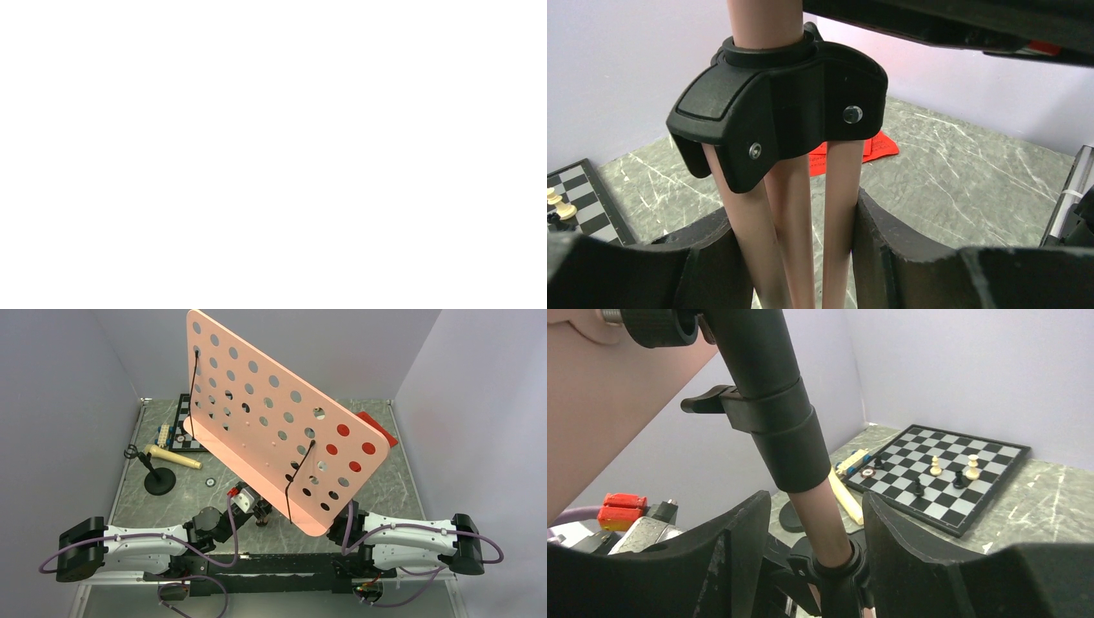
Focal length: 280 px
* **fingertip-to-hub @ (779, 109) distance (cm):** 8
